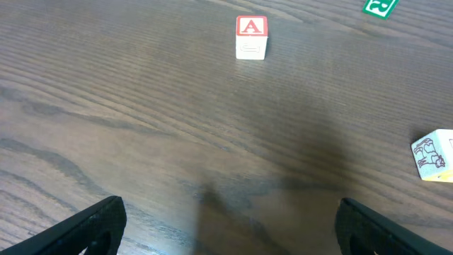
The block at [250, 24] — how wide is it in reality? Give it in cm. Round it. 3 centimetres
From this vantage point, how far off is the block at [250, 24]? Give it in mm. 222 millimetres
